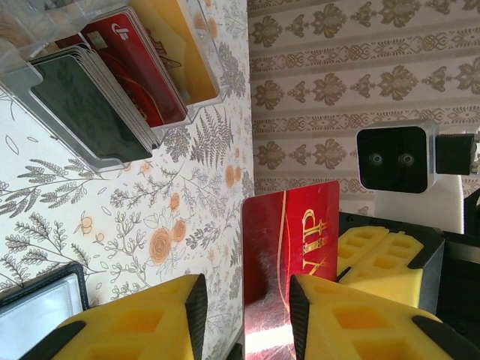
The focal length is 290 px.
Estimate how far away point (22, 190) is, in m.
0.191
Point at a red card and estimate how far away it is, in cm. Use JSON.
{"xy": [112, 35], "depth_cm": 18.0}
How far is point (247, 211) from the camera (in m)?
0.086
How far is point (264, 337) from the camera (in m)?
0.097
